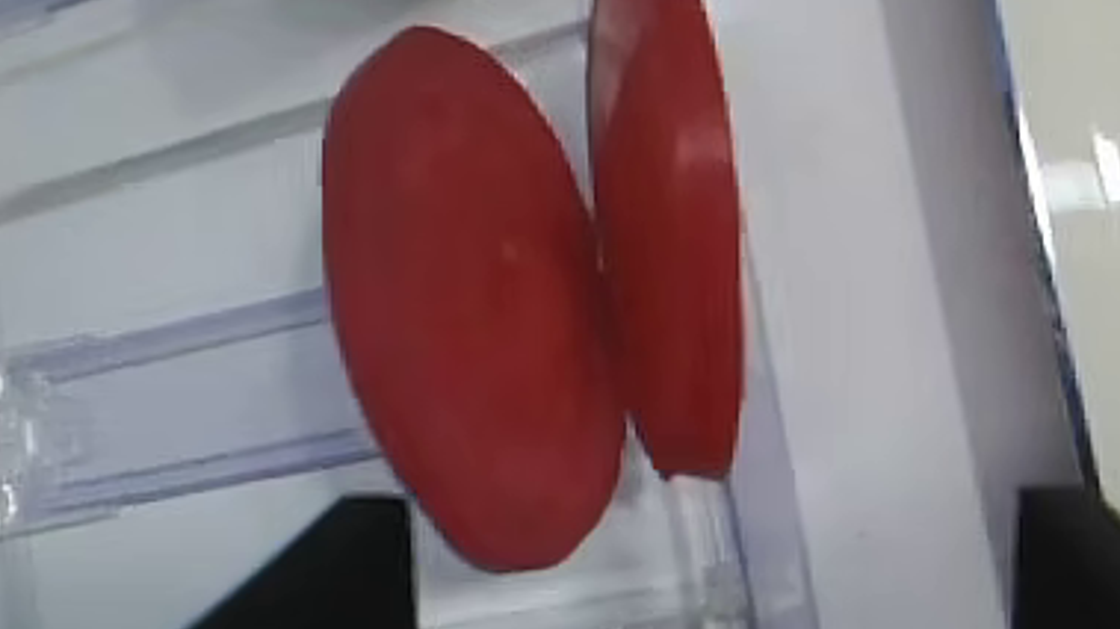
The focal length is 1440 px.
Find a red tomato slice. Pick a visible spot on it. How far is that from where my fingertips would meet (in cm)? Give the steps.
Where the fingertips would meet: pixel (715, 594), depth ≈ 12.1 cm
Red tomato slice: pixel (459, 237), depth ≈ 21.5 cm
Ahead = object depth - fingertip depth = 21.5 - 12.1 = 9.4 cm
Right of the fingertips ≈ -3.7 cm
Down from the fingertips ≈ -3.1 cm
Total distance = sqrt(ahead^2 + right^2 + down^2) = sqrt(9.4^2 + (-3.7)^2 + (-3.1)^2) = 10.6 cm
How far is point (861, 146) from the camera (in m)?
0.25
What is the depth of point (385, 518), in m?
0.11
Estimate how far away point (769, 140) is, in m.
0.26
